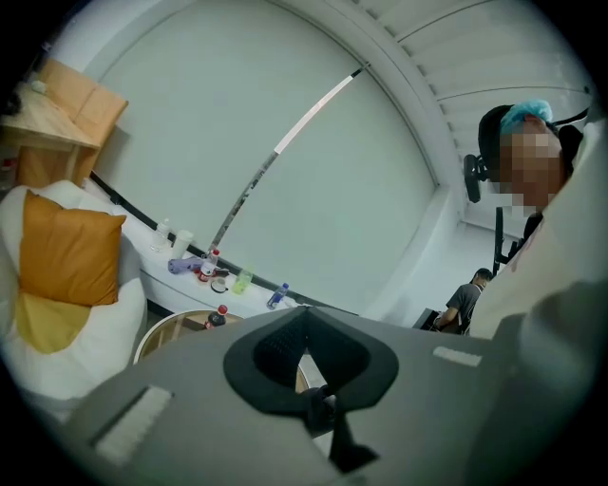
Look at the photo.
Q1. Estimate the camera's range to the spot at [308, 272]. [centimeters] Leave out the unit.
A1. 110.6

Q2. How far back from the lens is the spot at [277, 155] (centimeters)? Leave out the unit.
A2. 80.1

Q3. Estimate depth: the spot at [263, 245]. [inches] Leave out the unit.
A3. 36.3

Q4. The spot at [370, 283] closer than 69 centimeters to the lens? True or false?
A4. false

